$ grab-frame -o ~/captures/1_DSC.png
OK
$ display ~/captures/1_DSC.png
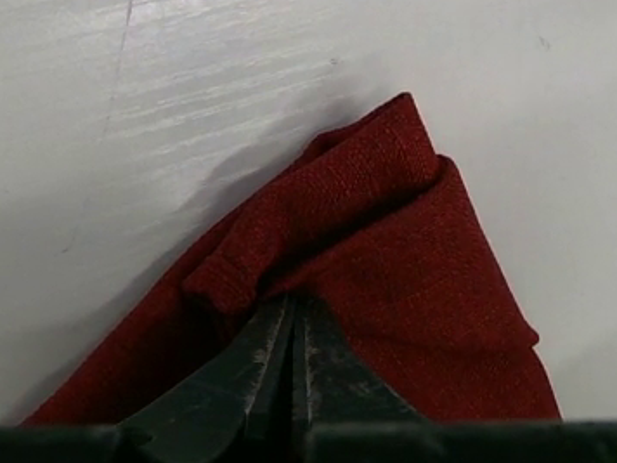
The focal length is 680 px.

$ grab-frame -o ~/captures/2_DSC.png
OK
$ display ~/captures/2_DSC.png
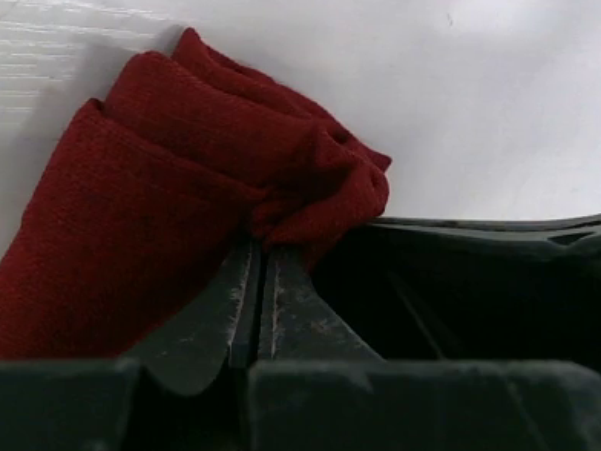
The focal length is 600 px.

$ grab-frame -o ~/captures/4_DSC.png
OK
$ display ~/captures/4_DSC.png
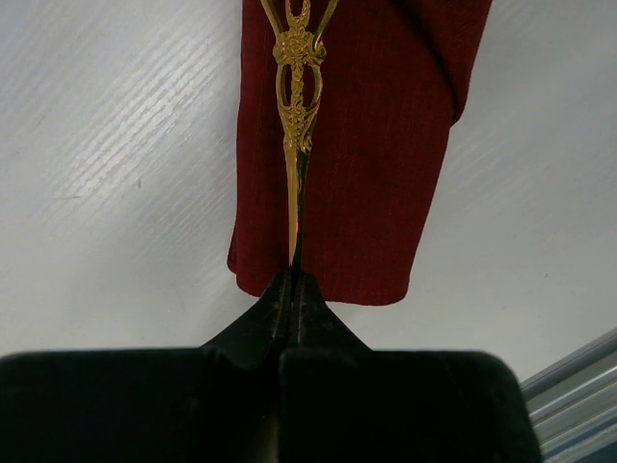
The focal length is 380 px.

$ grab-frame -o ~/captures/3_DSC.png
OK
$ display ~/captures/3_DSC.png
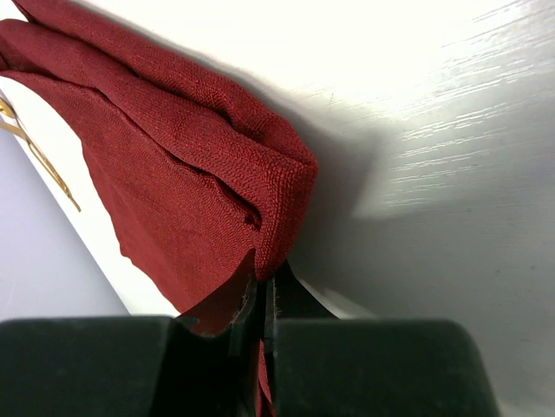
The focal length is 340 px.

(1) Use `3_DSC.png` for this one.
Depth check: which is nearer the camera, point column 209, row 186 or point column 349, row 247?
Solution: Pretty sure it's point column 349, row 247.
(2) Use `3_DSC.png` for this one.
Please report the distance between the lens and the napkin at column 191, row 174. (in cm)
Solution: Somewhere near 14.2 cm.
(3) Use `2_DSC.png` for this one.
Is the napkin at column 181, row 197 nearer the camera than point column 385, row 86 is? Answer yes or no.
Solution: yes
